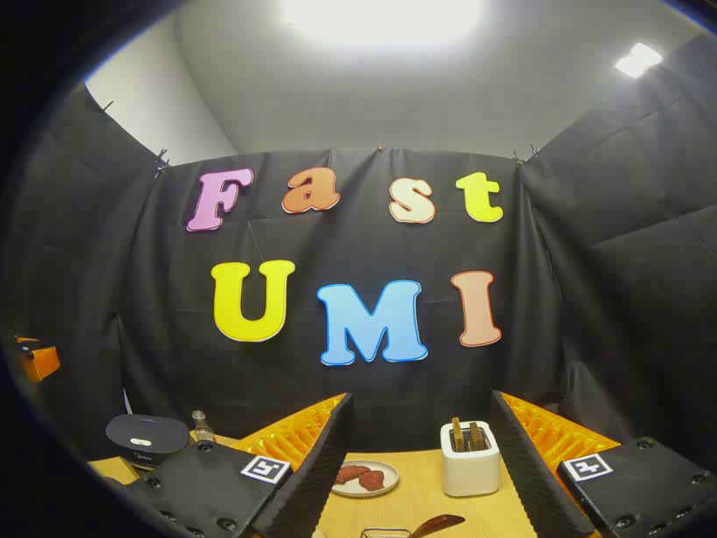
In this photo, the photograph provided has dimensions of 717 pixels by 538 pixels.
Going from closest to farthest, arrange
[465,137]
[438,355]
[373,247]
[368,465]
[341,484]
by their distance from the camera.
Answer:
[341,484], [368,465], [438,355], [373,247], [465,137]

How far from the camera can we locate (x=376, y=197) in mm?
1199

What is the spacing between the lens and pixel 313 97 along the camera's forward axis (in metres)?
2.292

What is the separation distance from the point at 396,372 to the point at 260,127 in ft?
10.666

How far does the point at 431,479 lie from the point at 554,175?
137.9 centimetres

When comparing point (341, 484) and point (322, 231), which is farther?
point (322, 231)

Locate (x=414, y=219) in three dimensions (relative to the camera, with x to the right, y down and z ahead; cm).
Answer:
(23.2, -23.9, 116.1)

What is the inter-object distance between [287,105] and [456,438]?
10.522 ft

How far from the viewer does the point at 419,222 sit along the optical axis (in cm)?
115.8

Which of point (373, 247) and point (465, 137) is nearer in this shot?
point (373, 247)

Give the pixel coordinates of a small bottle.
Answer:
[198, 425]

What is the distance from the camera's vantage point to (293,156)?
1.301 metres

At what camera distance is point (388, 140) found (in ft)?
9.346

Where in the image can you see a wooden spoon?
(425, 532)

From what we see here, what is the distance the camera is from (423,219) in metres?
1.164

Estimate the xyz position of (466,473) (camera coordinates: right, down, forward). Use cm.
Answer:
(17.3, 44.1, 36.4)

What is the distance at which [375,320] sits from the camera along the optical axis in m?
0.991

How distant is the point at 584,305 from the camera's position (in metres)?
0.767

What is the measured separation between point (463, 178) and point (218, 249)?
118.6 centimetres

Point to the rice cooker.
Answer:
(147, 437)
